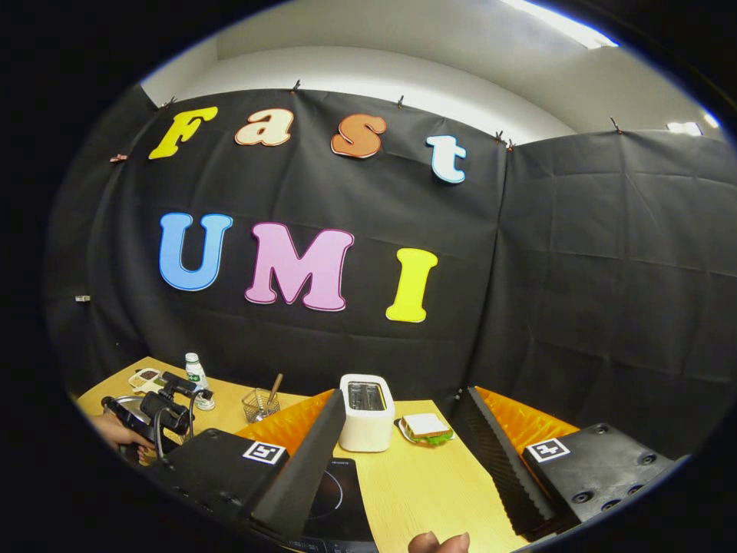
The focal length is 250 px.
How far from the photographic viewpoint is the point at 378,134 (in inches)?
38.10

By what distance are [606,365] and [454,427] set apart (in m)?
0.797

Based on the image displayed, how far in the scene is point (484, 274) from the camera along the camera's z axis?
1057 millimetres

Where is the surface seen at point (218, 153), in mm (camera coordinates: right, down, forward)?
(-673, -593, 796)

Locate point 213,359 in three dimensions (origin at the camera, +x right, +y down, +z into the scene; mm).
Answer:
(-646, 369, 814)

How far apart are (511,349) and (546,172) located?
0.988 meters

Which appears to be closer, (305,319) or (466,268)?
(305,319)

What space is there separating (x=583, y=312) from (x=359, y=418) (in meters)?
0.833

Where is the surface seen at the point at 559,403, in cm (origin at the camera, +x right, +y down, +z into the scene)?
(67.7, 53.6, 59.0)

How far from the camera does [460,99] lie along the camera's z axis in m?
1.169

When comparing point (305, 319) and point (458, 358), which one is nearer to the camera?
point (305, 319)

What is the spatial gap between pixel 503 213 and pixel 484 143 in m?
0.496

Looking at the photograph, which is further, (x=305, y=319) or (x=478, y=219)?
(x=478, y=219)

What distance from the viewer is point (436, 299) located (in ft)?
3.285

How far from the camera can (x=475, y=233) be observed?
105.1 centimetres

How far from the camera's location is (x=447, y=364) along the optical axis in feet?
3.335

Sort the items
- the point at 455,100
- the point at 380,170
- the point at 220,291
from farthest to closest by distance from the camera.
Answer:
the point at 455,100 → the point at 380,170 → the point at 220,291

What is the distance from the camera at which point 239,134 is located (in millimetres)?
812

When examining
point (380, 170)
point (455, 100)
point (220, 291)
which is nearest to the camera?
point (220, 291)

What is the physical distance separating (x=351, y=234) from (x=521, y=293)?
75.9cm

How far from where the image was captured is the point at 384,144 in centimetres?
98.0

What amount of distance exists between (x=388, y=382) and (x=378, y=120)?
4.413ft

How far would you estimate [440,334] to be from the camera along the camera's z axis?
1.007 m
